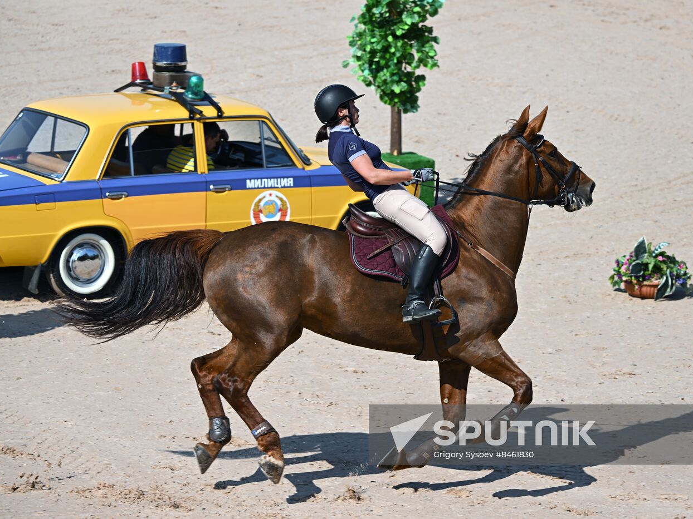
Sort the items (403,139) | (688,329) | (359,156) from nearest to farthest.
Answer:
1. (359,156)
2. (688,329)
3. (403,139)

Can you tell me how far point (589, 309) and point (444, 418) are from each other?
802 cm

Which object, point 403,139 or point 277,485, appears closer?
point 277,485

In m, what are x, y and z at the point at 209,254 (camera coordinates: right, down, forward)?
(-0.93, -0.03, 13.06)

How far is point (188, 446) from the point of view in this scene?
46.0 feet

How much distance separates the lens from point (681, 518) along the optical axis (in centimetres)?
1195

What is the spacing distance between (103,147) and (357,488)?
863 centimetres

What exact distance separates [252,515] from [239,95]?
27.6 metres

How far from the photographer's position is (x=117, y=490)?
12.5 m

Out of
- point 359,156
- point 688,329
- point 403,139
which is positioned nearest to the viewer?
point 359,156

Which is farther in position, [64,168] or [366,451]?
[64,168]

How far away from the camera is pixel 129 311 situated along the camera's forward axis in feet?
43.1

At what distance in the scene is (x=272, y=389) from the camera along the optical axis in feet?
54.0

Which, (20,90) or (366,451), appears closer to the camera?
(366,451)

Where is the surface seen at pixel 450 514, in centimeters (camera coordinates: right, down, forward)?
(66, 161, 1213)

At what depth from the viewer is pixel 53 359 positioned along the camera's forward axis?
17.5 metres

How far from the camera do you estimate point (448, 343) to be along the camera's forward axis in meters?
12.8

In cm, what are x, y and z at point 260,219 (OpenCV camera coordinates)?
(-98, -46, 2200)

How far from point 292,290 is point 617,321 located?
8.75m

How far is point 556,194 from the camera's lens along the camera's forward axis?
44.7ft

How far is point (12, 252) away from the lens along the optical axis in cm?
1979

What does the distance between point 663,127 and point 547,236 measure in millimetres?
11698

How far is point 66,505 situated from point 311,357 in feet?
20.9
